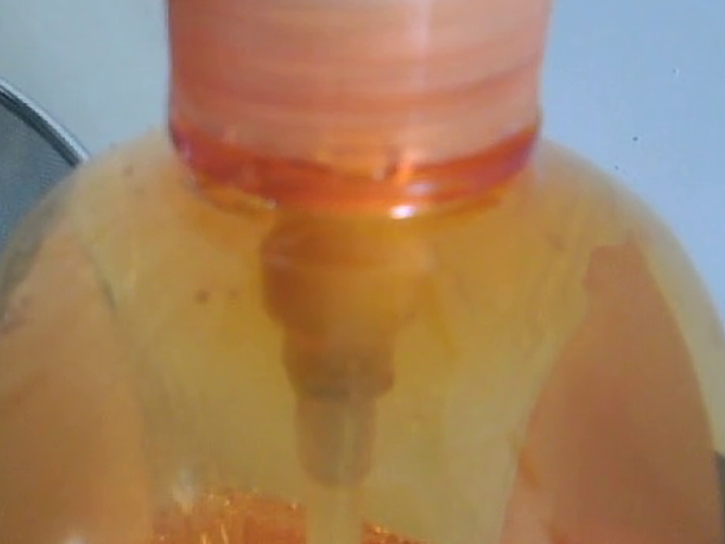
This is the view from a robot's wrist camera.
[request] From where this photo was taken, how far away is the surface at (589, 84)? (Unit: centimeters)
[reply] 36.7
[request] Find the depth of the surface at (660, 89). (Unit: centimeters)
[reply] 34.4
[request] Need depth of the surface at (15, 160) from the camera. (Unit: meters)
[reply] 0.243
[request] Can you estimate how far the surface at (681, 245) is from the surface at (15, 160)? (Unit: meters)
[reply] 0.275
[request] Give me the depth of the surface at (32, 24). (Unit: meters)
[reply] 0.349
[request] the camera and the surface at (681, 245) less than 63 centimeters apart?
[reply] Yes.
